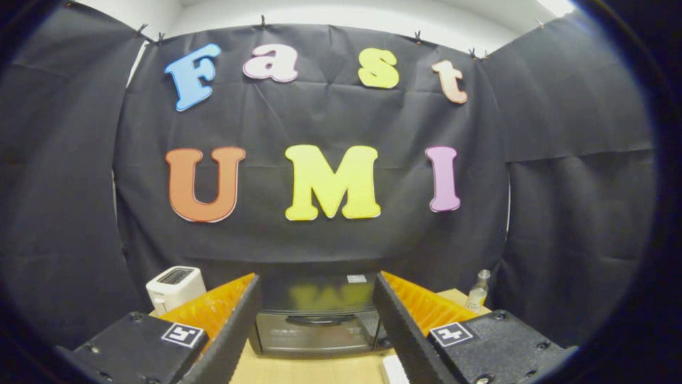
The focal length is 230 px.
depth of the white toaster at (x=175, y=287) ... 46 cm
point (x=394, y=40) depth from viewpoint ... 93 cm
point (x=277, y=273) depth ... 75 cm
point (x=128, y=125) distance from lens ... 60 cm
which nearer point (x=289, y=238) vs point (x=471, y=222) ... point (x=289, y=238)
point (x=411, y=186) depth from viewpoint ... 87 cm
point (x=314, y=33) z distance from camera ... 83 cm
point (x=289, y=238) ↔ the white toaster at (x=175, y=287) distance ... 44 cm
